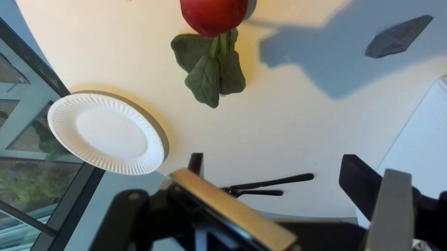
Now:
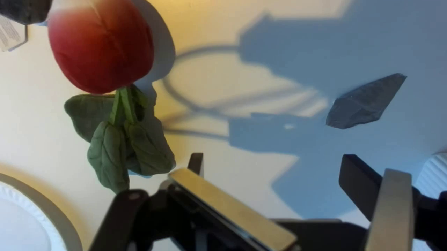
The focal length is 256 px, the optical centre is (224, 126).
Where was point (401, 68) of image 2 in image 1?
[431, 10]
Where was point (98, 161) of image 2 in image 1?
[197, 84]
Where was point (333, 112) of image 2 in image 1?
[371, 46]
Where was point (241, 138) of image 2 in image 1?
[298, 66]
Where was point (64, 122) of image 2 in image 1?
[167, 56]
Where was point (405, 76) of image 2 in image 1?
[432, 17]
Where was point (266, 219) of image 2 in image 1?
on the gripper
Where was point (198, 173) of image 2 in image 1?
on the gripper
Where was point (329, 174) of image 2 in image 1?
[360, 92]
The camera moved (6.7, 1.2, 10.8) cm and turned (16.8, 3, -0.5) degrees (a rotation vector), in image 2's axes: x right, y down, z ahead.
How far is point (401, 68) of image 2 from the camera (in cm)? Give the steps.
Match in image 1: (431, 10)
Lens distortion: small
Without the rotation = (431, 10) rotated by (-16.8, -3, 0.5) degrees = (395, 96)
Disparity in y = 96 - 68 = 28 px
Pixels from centre = 96 - 126 = -30 px
Depth = (focal length * move down - pixels from centre * move ahead) / disparity = (256 * 1.2 - (-30) * 10.8) / 28 = (307.2 - (-324)) / 28 = 631.2 / 28 = 22.5 cm
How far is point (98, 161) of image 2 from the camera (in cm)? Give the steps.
Match in image 1: (197, 84)
Lens distortion: small
Without the rotation = (197, 84) rotated by (-16.8, -3, 0.5) degrees = (183, 159)
Disparity in x = 183 - 98 = 85 px
Pixels from centre = 183 - 224 = -41 px
Depth = (focal length * move right - pixels from centre * move ahead) / disparity = (256 * 6.7 - (-41) * 10.8) / 85 = (1715.2 - (-442.8)) / 85 = 2158 / 85 = 25.4 cm
